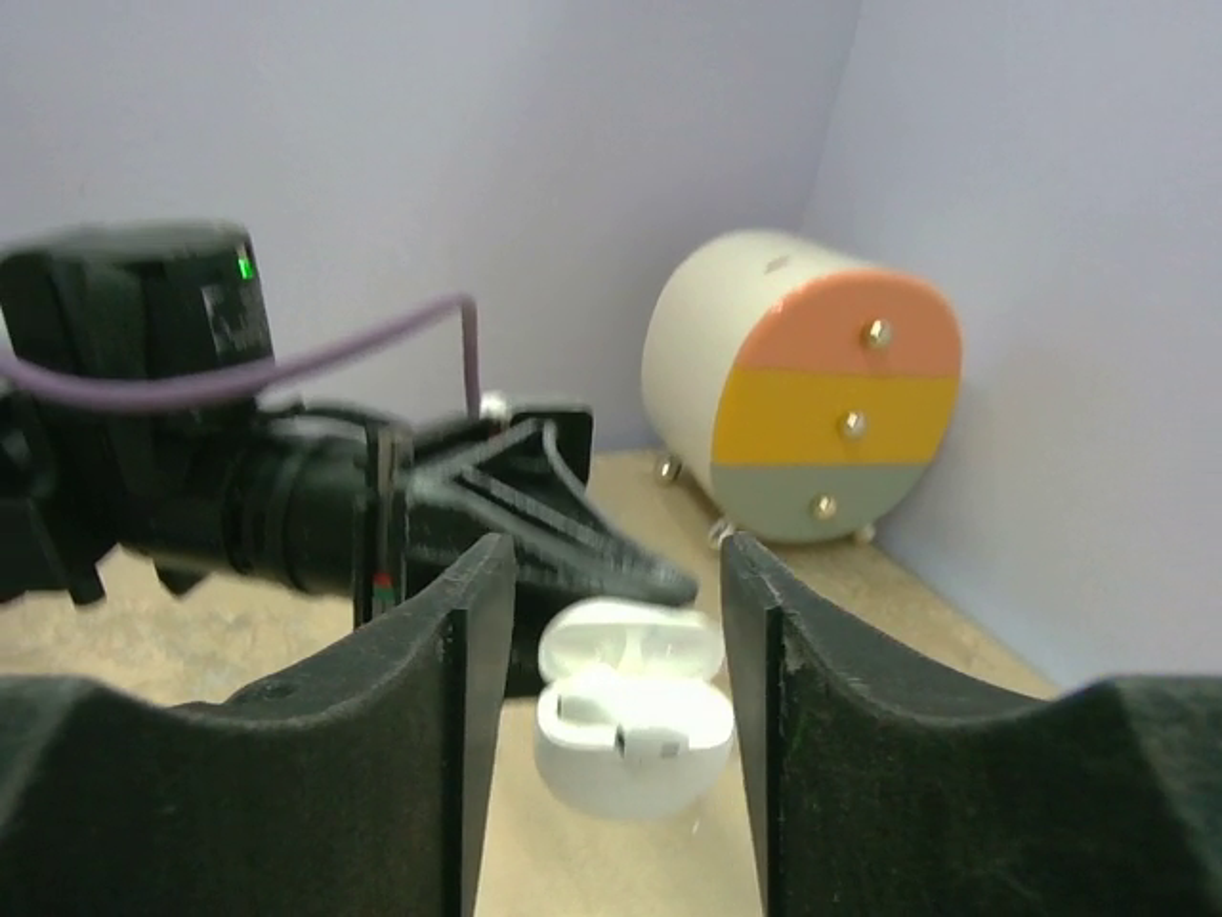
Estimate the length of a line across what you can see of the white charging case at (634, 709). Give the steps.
Real span: about 5.2 cm
Opposite edges: (634, 602), (634, 818)
Span in the image = 818 - 602 = 216 px
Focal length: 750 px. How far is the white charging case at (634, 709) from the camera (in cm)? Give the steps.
Distance = focal length * real span / span in the image = 750 * 5.2 / 216 = 18.1 cm
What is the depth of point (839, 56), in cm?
74.4
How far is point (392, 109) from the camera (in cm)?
60.0
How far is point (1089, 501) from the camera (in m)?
0.559
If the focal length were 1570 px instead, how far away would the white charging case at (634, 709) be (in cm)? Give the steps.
Distance = focal length * real span / span in the image = 1570 * 5.2 / 216 = 37.8 cm
